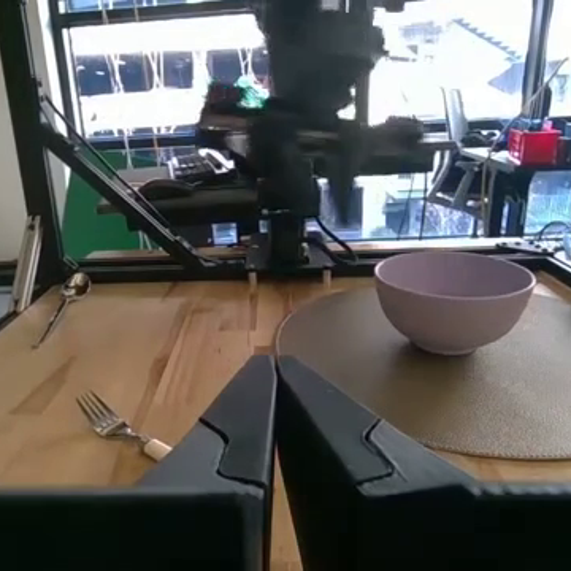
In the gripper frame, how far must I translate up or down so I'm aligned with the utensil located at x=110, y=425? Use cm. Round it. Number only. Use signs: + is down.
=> 20
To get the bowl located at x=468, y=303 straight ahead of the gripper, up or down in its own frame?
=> down
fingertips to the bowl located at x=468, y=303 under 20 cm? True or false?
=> False.
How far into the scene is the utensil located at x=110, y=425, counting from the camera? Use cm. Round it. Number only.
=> 42
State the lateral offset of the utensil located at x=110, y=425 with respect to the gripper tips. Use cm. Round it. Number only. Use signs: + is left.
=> 11
